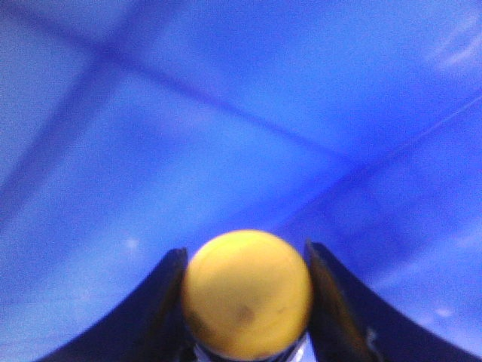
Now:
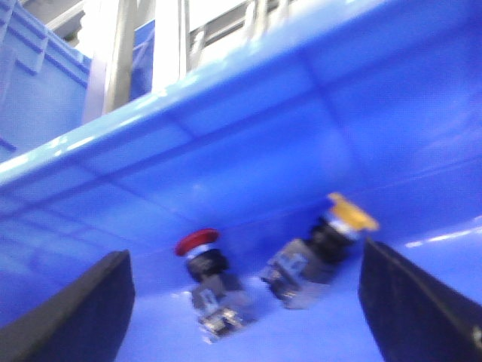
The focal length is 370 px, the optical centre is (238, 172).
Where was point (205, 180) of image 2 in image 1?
[94, 252]
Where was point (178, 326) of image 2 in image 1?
out of view
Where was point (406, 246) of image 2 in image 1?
[457, 245]
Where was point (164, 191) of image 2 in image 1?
[49, 284]
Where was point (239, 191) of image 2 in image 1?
[164, 242]
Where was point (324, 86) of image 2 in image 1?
[124, 37]
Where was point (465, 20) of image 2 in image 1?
out of view
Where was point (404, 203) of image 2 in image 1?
[430, 172]
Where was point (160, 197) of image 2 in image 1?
[55, 290]
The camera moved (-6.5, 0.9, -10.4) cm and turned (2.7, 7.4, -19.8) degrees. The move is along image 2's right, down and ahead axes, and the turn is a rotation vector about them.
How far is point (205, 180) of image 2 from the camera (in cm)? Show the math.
In image 1: (94, 252)
Lens distortion: small
Without the rotation = (94, 252) rotated by (-2.7, -7.4, 19.8) degrees = (11, 210)
Disparity in x = 11 - 205 = -194 px
Pixels from centre = 11 - 238 = -227 px
Depth = (focal length * move right - pixels from centre * move ahead) / disparity = (370 * (-6.5) - (-227) * (-10.4)) / (-194) = (-2405 - 2360.8) / (-194) = -4765.8 / (-194) = 24.6 cm
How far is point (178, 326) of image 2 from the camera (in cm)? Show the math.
In image 1: out of view, so can't triangulate
Depth ~ 31.3 cm
